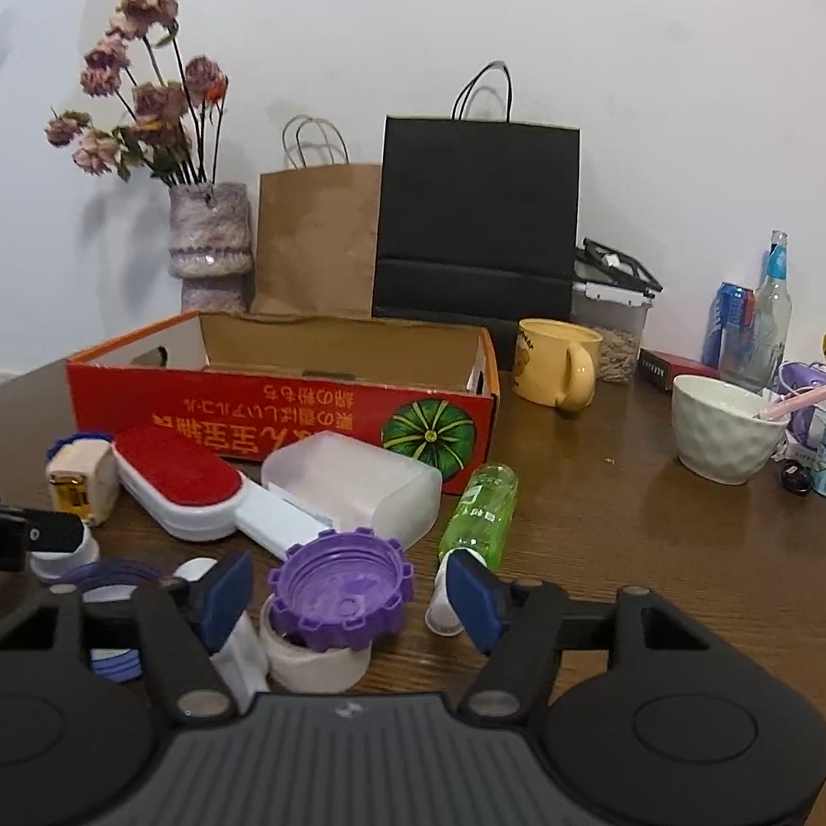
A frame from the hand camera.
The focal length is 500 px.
If every pixel's y is replaced by the image height minus y, which side of the purple toothed lid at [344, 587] does the green bottle at [481, 521] land on, left or right? Return JSON.
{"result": "right"}
Is it wrong to say that the purple toothed lid sits right of the green bottle at [481, 521] from the camera's point of view? Return JSON.
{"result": "yes"}
After exchanging the two side halves of this picture, would the right half contain the white bowl at [724, 443]? Return JSON.
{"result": "no"}
